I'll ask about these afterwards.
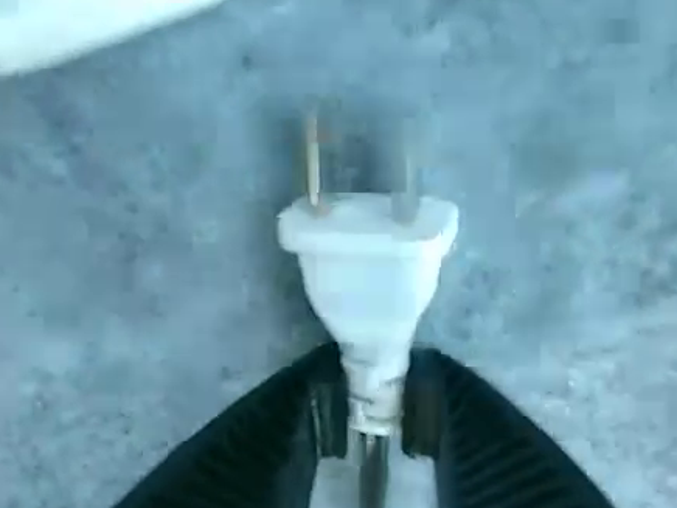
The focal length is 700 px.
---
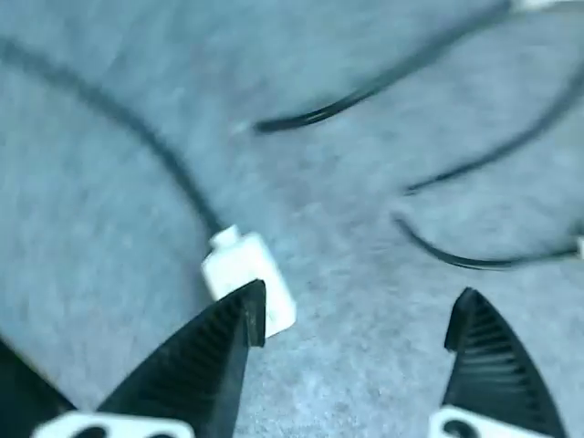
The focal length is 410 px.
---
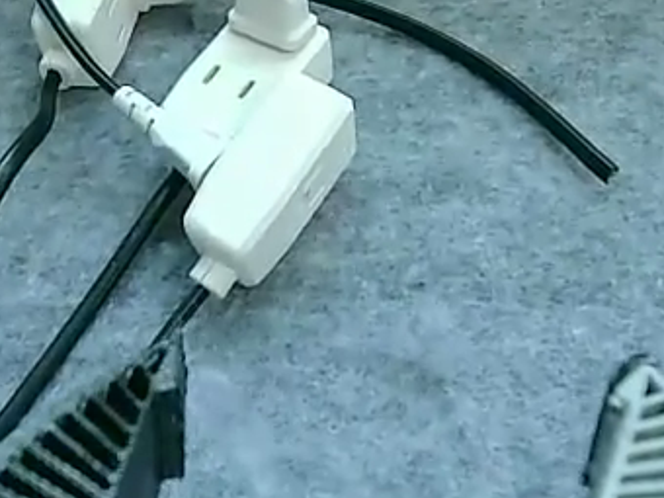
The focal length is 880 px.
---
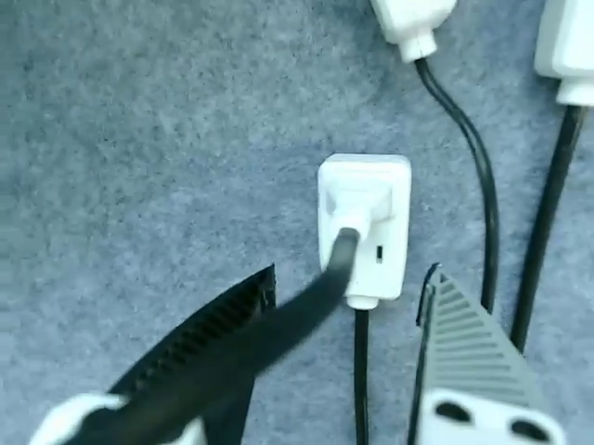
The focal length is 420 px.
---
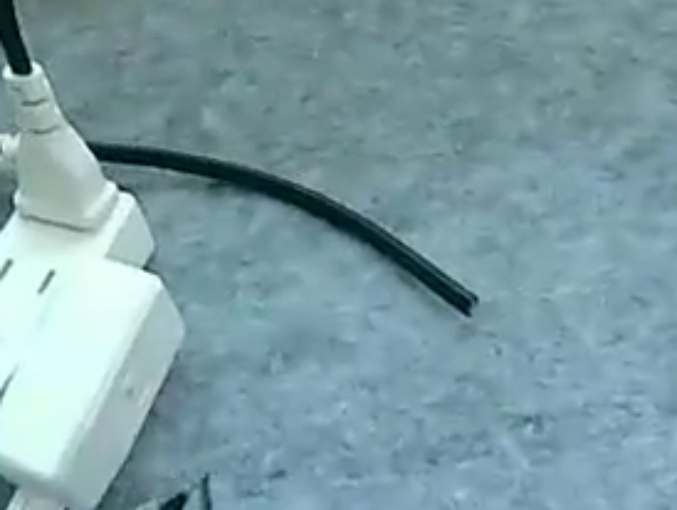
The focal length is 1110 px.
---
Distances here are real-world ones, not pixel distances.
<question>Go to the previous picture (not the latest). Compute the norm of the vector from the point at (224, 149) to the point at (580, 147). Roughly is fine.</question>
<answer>Just about 120 mm.</answer>
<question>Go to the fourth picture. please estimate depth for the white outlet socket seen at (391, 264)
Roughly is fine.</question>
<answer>I'd estimate 138 mm.</answer>
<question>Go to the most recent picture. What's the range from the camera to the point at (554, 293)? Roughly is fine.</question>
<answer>Around 248 mm.</answer>
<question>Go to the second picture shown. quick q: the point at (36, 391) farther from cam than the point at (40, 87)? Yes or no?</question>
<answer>yes</answer>
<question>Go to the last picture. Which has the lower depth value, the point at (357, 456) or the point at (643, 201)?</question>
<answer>the point at (357, 456)</answer>
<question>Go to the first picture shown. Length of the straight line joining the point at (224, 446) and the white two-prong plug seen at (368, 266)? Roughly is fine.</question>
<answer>Around 33 mm, point to point.</answer>
